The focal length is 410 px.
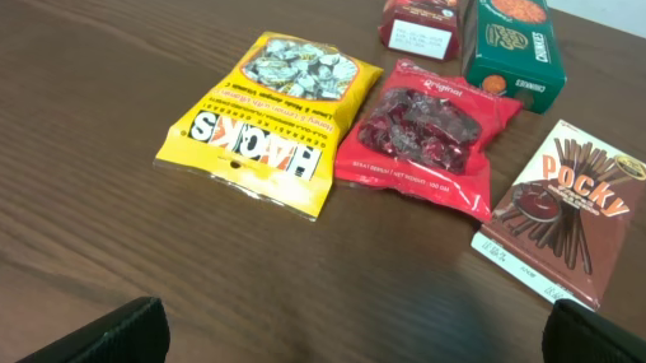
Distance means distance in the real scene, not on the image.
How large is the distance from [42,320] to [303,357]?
12.7cm

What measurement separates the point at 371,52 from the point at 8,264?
0.316m

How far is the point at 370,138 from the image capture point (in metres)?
0.280

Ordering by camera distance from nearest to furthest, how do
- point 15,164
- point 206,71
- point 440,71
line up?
1. point 15,164
2. point 206,71
3. point 440,71

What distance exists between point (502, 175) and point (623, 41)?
338mm

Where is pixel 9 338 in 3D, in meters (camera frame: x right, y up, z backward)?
(-0.146, -0.073, -0.203)

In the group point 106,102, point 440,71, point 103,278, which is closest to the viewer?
point 103,278

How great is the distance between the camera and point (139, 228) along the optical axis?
24.6 cm

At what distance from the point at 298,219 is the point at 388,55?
0.691ft

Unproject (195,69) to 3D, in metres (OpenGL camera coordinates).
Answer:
(-0.104, 0.092, -0.346)

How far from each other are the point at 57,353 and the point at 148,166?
221 mm

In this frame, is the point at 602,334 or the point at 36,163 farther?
the point at 36,163

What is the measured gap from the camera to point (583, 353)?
0.252ft

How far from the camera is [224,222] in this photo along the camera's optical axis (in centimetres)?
25.4

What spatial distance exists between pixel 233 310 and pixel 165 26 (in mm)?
280

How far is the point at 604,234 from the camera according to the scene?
0.243m

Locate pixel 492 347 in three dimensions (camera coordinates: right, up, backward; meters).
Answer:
(0.093, -0.090, -0.220)

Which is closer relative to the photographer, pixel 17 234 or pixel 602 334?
pixel 602 334

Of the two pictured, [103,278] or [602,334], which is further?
[103,278]

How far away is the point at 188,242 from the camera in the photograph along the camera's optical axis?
243mm

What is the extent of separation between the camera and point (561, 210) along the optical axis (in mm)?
252

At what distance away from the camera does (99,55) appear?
34.4 cm

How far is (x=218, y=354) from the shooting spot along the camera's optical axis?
20.6cm
